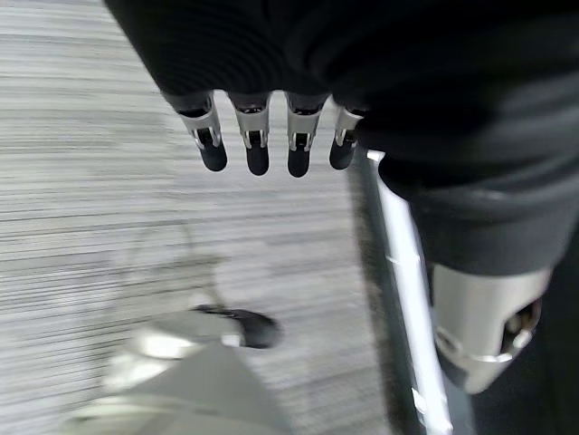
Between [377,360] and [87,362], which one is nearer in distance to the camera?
[87,362]

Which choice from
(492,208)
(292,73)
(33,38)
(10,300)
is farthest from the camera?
(33,38)

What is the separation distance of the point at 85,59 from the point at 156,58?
0.781 meters

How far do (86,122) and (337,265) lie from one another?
64.3 cm

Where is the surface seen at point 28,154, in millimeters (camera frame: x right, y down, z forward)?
(-543, -159, 568)

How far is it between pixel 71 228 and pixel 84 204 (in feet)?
0.180

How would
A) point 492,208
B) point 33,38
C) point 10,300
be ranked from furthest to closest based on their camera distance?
point 33,38
point 10,300
point 492,208

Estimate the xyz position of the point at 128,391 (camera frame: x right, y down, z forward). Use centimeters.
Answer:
(-12.8, 12.1, 21.6)

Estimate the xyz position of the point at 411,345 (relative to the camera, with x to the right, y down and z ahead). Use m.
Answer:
(0.225, 0.222, 0.565)

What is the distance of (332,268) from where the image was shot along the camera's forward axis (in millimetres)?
695

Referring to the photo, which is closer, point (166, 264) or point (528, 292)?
point (528, 292)

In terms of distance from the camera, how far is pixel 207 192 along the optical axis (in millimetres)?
648

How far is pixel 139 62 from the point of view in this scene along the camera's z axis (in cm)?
65.5

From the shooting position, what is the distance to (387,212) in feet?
1.948

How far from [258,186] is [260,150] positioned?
51.2 centimetres

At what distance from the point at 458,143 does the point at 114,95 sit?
780mm

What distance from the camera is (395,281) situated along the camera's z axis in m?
0.583

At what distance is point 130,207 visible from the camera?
0.602 meters

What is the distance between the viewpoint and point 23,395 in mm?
492

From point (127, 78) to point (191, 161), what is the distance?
0.235 m

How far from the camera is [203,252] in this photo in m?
0.624

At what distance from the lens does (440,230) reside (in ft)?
0.207

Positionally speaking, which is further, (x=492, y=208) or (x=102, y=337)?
(x=102, y=337)
